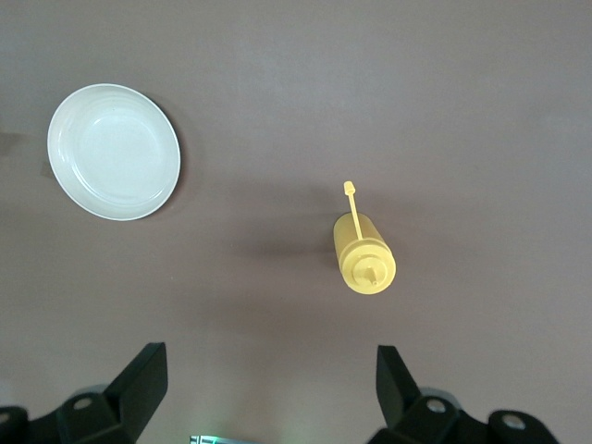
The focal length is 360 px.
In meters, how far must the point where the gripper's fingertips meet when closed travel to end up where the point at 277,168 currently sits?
0.409

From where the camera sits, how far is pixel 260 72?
51.3cm

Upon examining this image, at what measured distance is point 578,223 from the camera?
552 mm

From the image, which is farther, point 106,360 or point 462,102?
point 106,360

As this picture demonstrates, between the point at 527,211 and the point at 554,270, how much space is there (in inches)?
4.48

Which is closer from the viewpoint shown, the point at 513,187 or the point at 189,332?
the point at 513,187

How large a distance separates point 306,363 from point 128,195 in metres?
0.412

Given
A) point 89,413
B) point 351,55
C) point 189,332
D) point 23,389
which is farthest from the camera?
point 23,389

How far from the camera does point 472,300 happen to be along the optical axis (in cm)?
59.0

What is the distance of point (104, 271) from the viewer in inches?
23.59

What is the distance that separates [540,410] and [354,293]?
41.1 cm

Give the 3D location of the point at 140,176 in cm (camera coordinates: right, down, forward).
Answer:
(-24.5, -7.3, 55.2)

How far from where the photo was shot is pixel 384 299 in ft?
1.953

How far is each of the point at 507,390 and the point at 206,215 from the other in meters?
0.607

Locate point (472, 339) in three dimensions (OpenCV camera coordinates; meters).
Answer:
(0.298, 0.198, 0.609)

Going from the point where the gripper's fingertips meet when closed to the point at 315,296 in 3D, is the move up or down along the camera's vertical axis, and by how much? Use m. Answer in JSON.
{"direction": "down", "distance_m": 0.062}

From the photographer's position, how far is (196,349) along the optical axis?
2.069ft

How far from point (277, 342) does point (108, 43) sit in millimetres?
536

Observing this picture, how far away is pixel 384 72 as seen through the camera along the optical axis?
50.7 cm

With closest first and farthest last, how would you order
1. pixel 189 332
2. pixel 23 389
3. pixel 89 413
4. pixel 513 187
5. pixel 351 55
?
pixel 89 413 → pixel 351 55 → pixel 513 187 → pixel 189 332 → pixel 23 389

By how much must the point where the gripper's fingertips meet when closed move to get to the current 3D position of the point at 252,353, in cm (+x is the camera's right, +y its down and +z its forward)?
(-6.9, 17.0, 46.5)

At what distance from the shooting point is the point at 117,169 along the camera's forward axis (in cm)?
55.1

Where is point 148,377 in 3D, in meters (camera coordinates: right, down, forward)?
(-0.055, 0.057, 0.132)

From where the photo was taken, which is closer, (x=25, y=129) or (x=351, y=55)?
(x=351, y=55)

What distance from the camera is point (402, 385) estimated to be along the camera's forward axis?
11.6cm

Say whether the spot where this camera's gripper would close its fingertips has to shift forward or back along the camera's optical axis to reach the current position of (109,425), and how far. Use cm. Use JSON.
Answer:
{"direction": "back", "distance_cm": 6.6}

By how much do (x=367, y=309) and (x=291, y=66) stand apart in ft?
1.315
